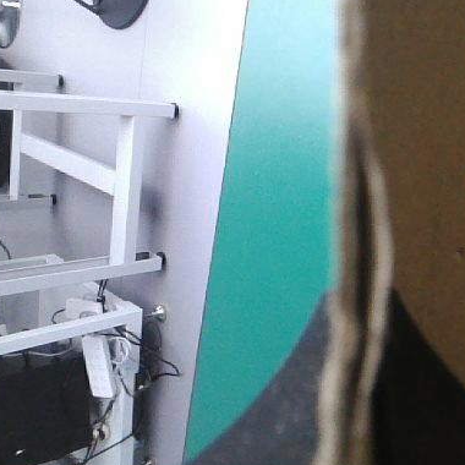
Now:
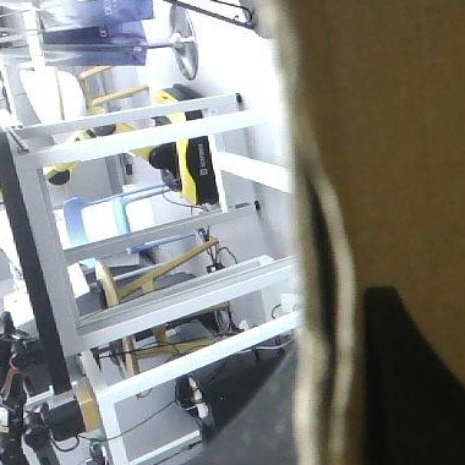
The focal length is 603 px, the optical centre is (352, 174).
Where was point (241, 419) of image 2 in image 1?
on the gripper
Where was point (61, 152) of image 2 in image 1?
out of view
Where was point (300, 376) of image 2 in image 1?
on the gripper
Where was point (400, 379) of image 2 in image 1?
on the gripper
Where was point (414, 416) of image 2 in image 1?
on the gripper
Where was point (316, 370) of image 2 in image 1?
on the gripper
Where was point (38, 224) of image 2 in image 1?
out of view
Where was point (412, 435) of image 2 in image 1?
on the gripper
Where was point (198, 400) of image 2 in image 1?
out of view
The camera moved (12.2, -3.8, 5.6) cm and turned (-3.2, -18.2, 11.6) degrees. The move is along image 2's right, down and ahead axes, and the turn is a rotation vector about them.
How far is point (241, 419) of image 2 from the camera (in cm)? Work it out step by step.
Match in image 1: it moves with the camera, so can't triangulate
Depth by eye ~ 7.5 cm
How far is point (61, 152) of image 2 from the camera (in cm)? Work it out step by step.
Match in image 1: out of view, so can't triangulate
Depth by eye ~ 307.0 cm
